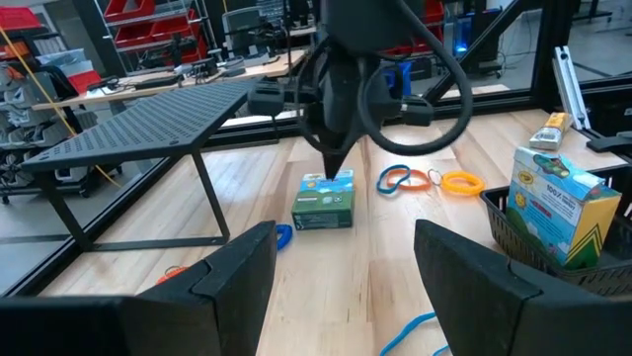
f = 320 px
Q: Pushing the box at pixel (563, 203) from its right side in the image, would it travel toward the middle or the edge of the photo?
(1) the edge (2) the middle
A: 2
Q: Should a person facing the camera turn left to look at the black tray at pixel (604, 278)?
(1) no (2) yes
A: 2
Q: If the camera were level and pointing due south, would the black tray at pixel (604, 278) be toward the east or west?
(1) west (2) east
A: 1
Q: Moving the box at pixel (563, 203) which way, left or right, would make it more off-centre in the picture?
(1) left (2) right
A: 2
